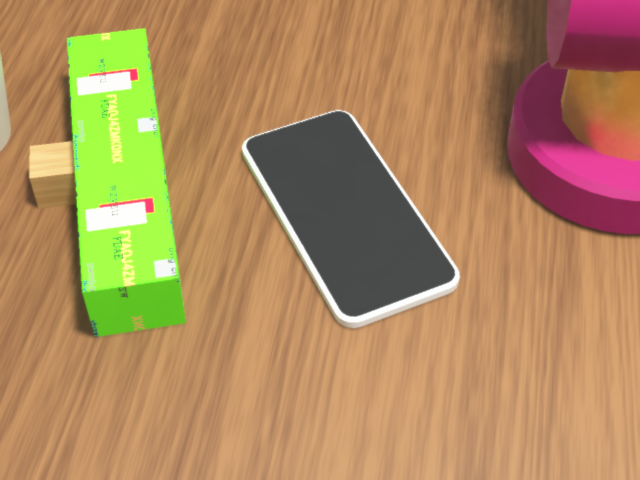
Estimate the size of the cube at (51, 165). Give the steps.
Real span ≈ 3.5 cm
Edges: (50, 144), (54, 206)
Span in the image = sqrt((54 - 50)^2 + (206 - 144)^2) = 62 px
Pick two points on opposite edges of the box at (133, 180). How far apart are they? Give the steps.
Real span ≈ 4.7 cm
Edges: (76, 188), (165, 176)
Span in the image = sqrt((165 - 76)^2 + (188 - 176)^2) = 90 px
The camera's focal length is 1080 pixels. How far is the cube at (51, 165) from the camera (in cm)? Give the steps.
Depth = focal length * real span / span in the image = 1080 * 3.5 / 62 = 61.0 cm
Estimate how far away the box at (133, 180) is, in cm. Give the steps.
Depth = focal length * real span / span in the image = 1080 * 4.7 / 90 = 56.4 cm
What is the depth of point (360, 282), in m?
0.57
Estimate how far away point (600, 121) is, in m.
0.58
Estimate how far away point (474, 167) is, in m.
0.63
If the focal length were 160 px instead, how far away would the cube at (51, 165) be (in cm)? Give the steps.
Depth = focal length * real span / span in the image = 160 * 3.5 / 62 = 9.0 cm
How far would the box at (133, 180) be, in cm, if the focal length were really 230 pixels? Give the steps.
Depth = focal length * real span / span in the image = 230 * 4.7 / 90 = 12.0 cm
